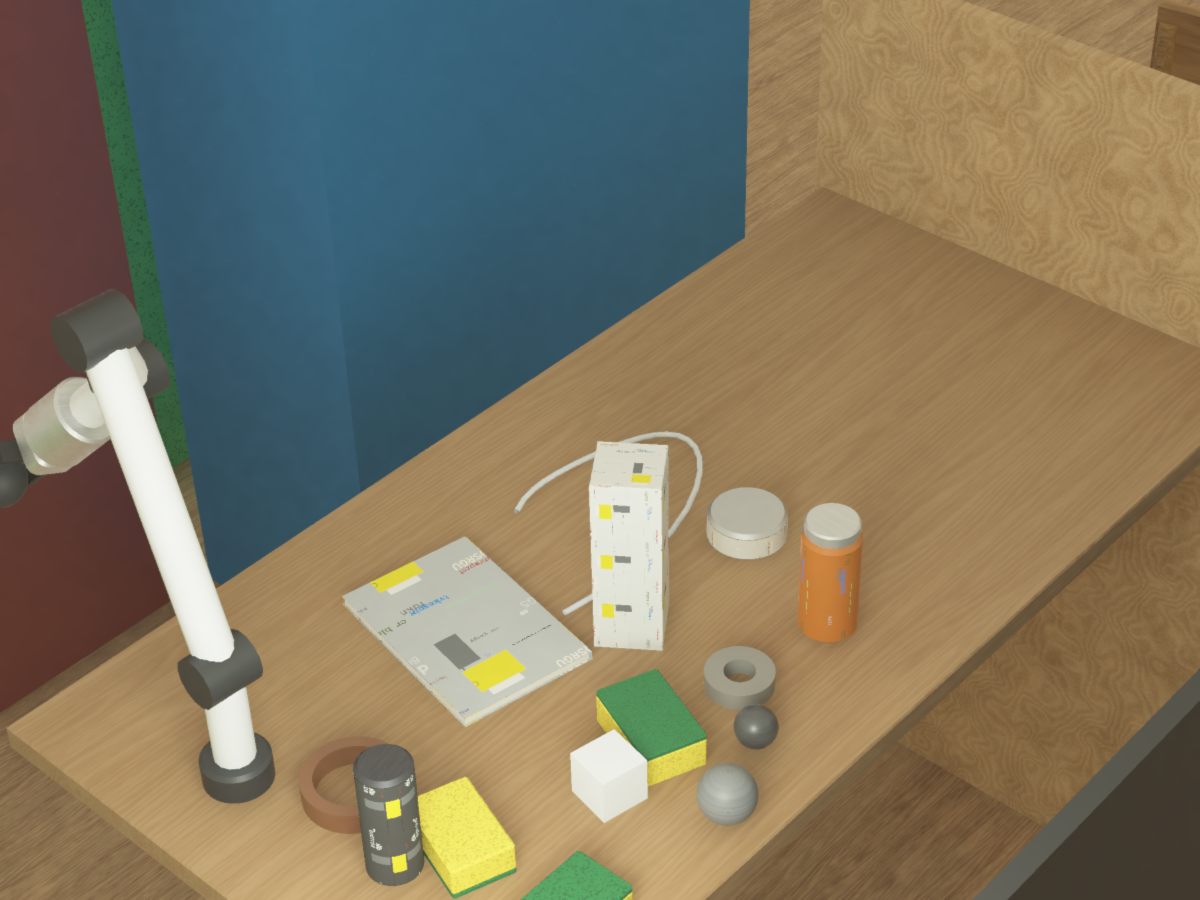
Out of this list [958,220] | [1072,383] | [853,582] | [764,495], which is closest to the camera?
[853,582]

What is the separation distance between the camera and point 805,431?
254.5 centimetres

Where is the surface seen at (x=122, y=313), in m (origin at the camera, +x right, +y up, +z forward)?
(-0.399, 0.114, 1.904)

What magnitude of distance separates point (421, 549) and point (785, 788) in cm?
50.2

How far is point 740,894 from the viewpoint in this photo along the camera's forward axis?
318.0 cm

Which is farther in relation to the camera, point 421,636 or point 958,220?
point 958,220

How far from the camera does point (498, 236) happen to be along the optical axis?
3.257 meters

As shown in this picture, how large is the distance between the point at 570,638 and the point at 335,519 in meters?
0.326

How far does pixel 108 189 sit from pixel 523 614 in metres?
1.228

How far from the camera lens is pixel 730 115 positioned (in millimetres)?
3577

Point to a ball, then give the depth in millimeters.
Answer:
(756,726), 2135 millimeters

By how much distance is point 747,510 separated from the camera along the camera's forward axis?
2.385m

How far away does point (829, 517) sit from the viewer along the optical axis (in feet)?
7.255

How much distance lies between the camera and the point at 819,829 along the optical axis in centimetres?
327.1

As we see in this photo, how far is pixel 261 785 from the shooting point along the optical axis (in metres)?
2.119

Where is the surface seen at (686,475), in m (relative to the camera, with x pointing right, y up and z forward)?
(0.094, -0.028, 2.488)

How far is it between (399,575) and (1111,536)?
752mm

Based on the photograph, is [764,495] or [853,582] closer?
[853,582]
